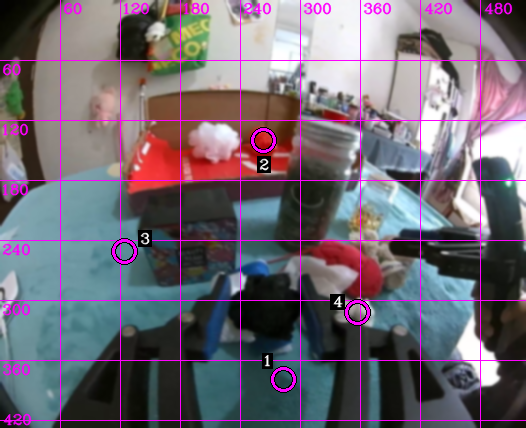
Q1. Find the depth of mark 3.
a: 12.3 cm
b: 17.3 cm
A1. b

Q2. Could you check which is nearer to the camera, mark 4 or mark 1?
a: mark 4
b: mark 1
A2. b

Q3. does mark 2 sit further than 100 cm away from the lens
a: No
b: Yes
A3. a

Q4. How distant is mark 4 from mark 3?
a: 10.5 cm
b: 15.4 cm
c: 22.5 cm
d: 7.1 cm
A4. c

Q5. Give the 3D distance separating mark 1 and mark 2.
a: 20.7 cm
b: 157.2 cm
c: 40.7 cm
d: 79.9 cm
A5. c

